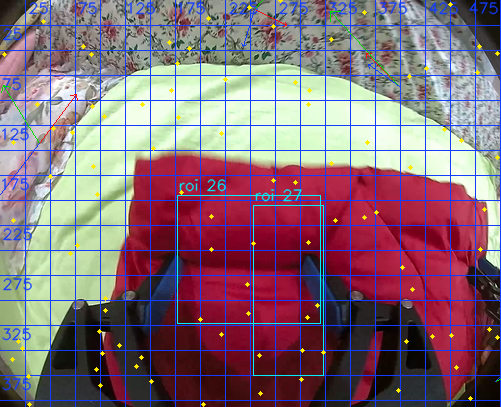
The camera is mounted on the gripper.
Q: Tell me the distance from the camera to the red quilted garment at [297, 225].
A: 9.4 cm
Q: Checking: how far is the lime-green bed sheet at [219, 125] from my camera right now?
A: 22.0 cm
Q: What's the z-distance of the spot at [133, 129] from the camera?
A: 21.4 cm
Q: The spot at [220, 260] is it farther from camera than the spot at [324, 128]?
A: no
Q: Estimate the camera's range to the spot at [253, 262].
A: 10.6 cm
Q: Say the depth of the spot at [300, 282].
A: 10.5 cm
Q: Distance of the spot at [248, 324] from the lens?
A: 9.1 cm
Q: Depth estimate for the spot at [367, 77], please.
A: 25.1 cm
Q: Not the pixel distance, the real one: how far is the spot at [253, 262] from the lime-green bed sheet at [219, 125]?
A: 17.6 cm
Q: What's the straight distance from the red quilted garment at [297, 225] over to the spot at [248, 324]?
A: 6.0 cm
